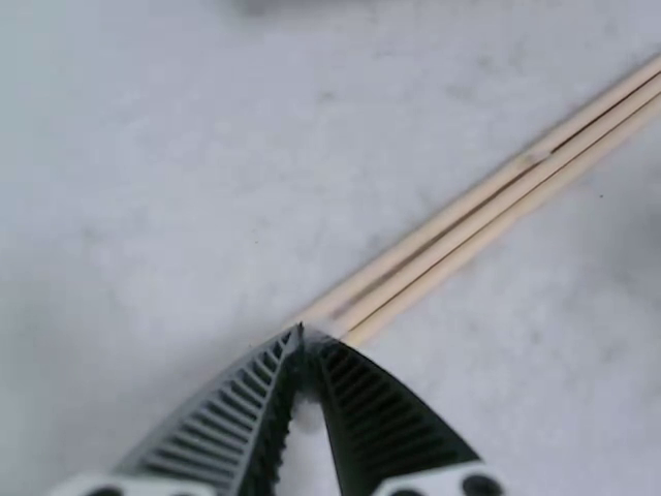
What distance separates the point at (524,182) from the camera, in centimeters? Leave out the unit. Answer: 15.3
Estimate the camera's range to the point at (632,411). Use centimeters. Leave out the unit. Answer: 12.8
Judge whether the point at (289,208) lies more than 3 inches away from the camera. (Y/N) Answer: Y.
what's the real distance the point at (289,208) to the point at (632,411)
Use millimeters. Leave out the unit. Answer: 118
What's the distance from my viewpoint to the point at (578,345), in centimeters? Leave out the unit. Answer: 13.5
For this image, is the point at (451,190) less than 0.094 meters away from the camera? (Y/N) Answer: N.
